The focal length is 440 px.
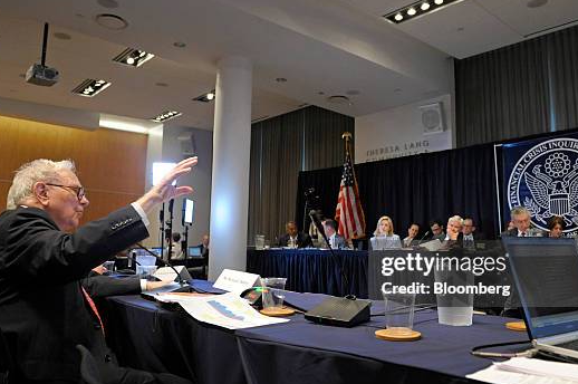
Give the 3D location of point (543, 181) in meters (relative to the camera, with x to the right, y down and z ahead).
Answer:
(3.18, -0.13, 5.34)

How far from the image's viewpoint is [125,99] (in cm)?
839

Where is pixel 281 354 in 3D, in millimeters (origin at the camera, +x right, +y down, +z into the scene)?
(-15, 341, 915)

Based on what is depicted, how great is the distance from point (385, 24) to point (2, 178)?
8.25 meters

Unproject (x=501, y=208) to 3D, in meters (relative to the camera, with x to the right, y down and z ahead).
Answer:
(2.83, 0.21, 5.70)

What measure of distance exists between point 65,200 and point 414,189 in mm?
5915

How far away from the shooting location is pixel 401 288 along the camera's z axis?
1.23 metres

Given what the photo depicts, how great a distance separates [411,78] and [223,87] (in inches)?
99.9

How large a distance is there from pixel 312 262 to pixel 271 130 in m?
5.14

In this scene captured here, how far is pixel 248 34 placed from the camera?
4825 mm

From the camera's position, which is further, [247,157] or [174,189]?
[247,157]

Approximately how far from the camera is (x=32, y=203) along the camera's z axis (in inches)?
58.6

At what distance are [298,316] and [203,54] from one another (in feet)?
15.3

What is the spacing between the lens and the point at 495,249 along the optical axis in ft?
4.06

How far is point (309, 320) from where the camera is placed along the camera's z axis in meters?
1.22

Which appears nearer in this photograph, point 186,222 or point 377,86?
point 377,86

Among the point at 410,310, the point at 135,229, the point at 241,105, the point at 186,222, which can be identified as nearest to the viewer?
the point at 410,310

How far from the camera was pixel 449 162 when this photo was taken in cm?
628

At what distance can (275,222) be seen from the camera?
9176mm

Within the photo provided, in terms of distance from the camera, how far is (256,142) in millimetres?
10049

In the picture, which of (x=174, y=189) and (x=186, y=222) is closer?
(x=174, y=189)

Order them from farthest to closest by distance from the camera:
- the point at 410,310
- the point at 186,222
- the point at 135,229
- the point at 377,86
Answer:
the point at 186,222
the point at 377,86
the point at 135,229
the point at 410,310

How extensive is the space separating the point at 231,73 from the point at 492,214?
389 centimetres
